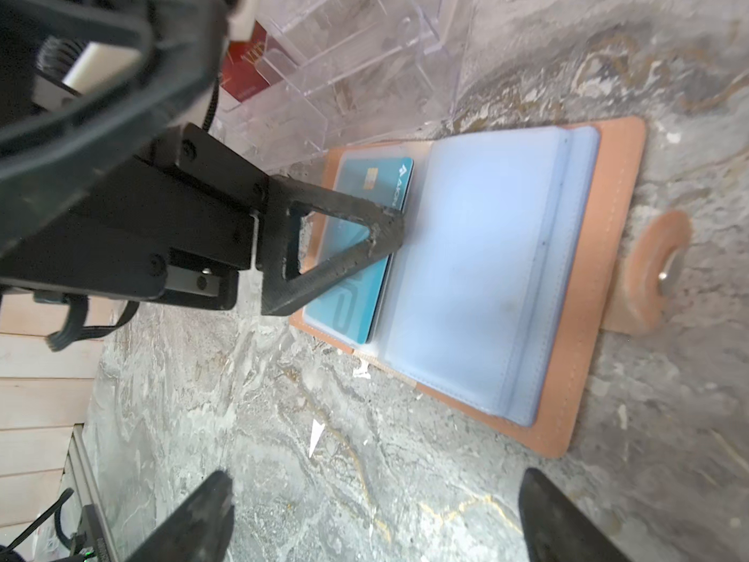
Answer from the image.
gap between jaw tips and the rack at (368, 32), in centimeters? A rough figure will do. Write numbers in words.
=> Twenty-four centimetres.
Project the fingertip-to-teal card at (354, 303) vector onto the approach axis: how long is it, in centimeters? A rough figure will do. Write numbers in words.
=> Ten centimetres.
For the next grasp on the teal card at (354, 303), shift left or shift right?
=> Left.
